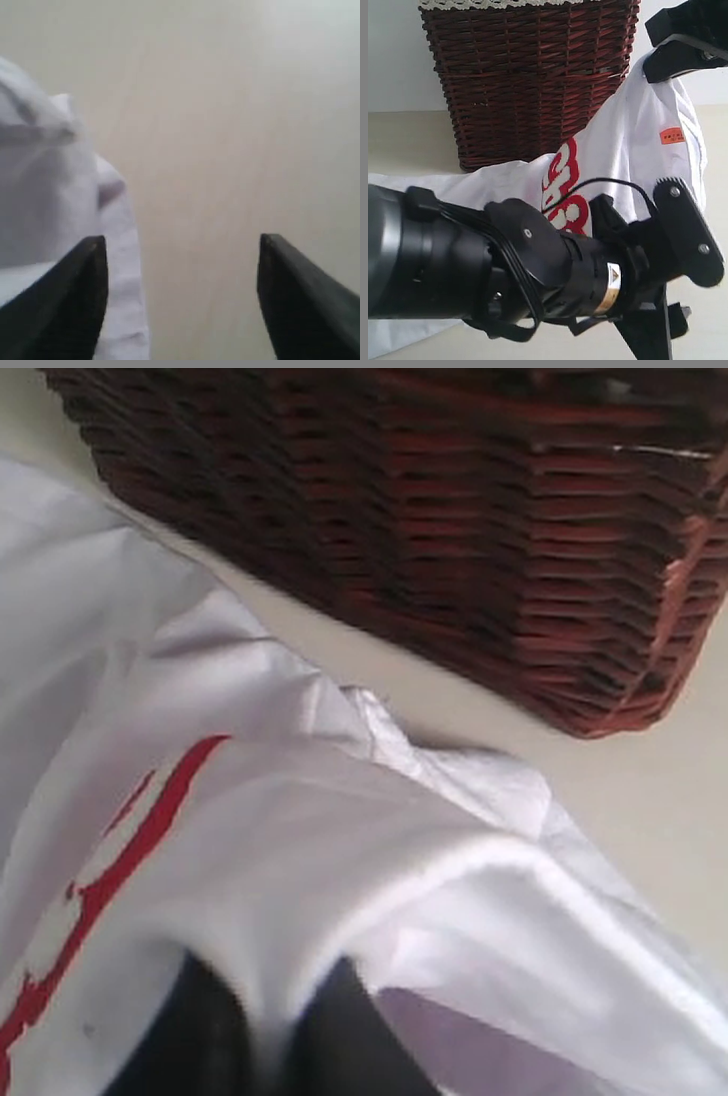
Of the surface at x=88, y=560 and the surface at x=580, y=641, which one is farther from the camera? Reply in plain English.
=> the surface at x=88, y=560
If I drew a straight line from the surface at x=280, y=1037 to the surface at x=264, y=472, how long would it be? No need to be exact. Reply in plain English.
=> About 284 mm.
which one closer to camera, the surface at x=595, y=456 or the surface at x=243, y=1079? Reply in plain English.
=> The closer one is the surface at x=243, y=1079.
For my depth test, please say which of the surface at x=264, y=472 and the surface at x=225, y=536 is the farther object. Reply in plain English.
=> Looks like the surface at x=225, y=536.
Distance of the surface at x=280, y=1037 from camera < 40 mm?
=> no
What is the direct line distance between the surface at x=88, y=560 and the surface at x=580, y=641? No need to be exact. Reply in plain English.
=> Best guess: 235 mm.
